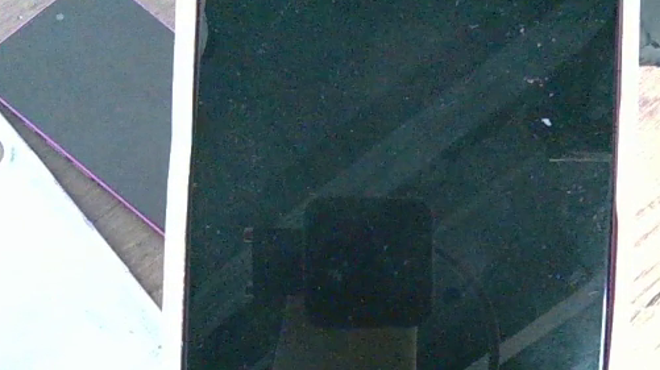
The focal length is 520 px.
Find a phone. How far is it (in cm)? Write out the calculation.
Location: (399, 124)
Opposite edges: (166, 250), (612, 266)
Size in the image = √((612 − 166)² + (266 − 250)²) = 446 px
Real size ≈ 7.2 cm
Distance = focal length × real size / size in the image = 520 × 7.2 / 446 = 8.4 cm
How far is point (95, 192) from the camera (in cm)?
21.2
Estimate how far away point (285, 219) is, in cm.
8.3
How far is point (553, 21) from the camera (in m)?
0.085
